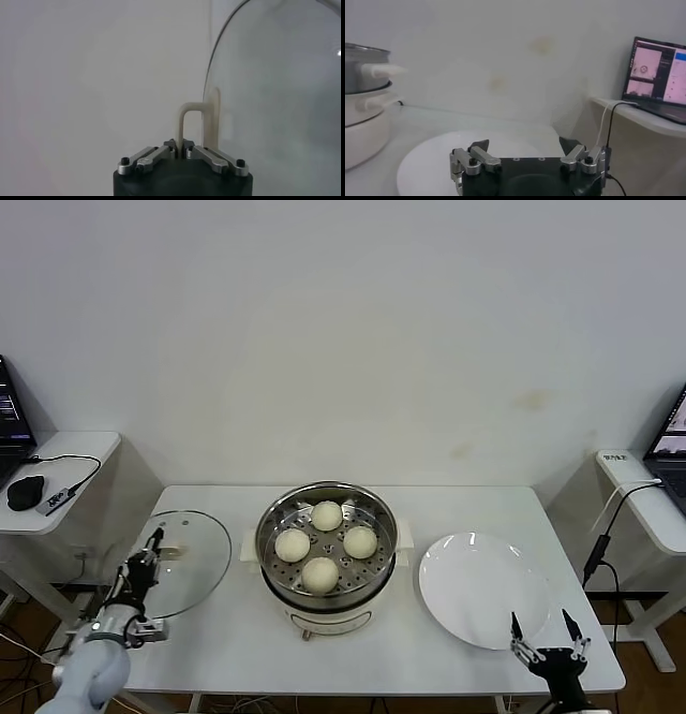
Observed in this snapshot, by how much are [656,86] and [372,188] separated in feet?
3.05

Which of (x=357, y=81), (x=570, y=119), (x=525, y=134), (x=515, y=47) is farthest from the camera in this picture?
(x=570, y=119)

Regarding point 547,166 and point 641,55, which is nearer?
point 547,166

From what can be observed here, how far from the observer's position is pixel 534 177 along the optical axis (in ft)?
0.45

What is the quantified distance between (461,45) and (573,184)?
664 mm

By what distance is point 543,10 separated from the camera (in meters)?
0.67

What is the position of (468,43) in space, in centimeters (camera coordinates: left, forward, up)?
(18.5, 67.5, 22.5)

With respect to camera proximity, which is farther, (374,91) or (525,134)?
(525,134)

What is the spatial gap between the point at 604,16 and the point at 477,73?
549mm

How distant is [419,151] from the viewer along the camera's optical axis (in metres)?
0.38

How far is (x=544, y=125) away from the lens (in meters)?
0.75

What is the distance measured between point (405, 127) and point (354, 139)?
21.6 centimetres

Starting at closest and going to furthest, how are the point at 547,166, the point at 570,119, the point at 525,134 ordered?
the point at 547,166 < the point at 525,134 < the point at 570,119

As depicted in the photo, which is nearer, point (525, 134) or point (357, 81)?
point (357, 81)

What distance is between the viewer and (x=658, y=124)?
42.9 centimetres

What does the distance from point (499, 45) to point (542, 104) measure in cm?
29.5

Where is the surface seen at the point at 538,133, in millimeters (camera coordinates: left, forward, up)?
(-79, 653, -117)

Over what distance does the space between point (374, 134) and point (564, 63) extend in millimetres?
641

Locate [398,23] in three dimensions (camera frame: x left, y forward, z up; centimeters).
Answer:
(45.0, 65.8, 29.4)

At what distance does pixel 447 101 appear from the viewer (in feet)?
2.33

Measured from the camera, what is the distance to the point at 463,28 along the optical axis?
2.183 feet

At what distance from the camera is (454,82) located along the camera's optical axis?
0.70 m

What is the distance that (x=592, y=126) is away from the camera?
78.0cm
